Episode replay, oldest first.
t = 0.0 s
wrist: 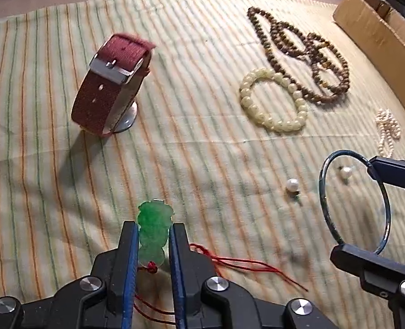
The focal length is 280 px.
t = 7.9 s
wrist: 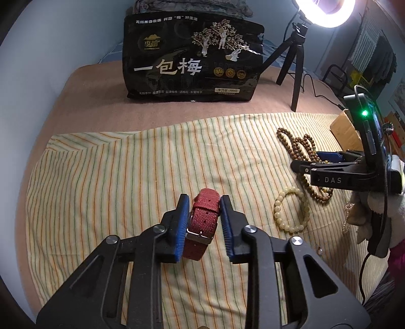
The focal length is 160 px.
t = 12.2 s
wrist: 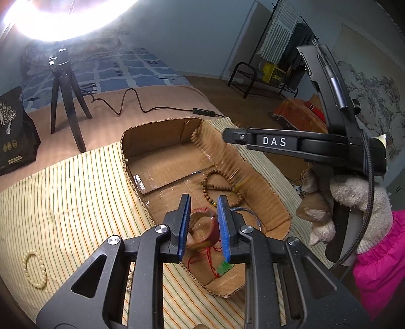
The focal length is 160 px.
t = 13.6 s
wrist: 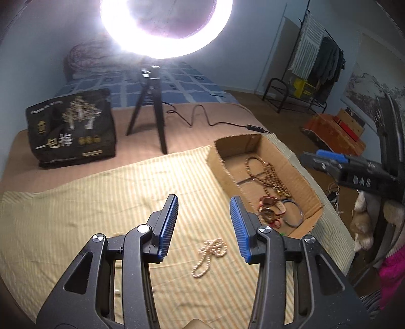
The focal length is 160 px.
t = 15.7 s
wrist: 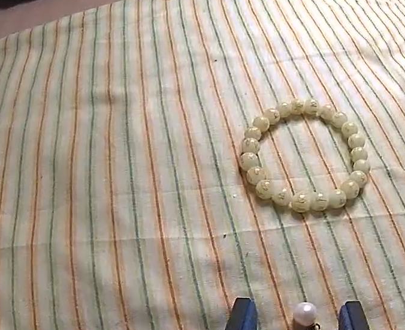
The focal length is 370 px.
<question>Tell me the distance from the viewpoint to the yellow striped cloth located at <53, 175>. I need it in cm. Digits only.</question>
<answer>15.7</answer>
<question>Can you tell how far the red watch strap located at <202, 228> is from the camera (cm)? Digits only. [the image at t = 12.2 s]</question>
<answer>20.4</answer>
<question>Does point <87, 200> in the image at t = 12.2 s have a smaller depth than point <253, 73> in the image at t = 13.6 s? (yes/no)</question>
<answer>Yes</answer>
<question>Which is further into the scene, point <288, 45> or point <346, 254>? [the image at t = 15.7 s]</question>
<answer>point <288, 45></answer>
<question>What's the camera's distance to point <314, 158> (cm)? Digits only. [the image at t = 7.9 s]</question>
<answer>21.7</answer>
